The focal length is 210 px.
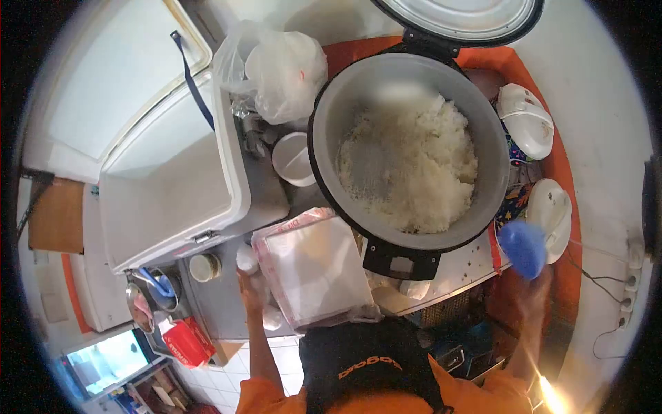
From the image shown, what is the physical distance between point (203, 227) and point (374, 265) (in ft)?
0.88

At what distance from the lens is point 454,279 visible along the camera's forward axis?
1.934ft

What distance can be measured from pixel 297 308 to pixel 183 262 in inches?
19.61

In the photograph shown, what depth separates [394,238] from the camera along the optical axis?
0.29 metres

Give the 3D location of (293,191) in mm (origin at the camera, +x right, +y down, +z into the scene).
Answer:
(-120, -47, 570)

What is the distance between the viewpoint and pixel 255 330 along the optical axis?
486mm

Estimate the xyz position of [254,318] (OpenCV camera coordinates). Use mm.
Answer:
(-237, 317, 512)

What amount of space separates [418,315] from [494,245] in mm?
512

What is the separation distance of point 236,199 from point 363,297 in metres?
0.44

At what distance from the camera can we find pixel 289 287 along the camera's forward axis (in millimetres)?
599

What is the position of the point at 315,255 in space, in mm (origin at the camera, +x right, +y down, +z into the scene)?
(-62, 135, 595)

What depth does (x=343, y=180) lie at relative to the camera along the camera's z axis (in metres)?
0.53

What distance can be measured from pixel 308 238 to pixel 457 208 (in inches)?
15.94

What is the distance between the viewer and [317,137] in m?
0.31

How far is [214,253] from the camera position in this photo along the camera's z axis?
0.62 meters

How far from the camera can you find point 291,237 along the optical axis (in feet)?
1.98

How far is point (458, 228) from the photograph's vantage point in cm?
33.1
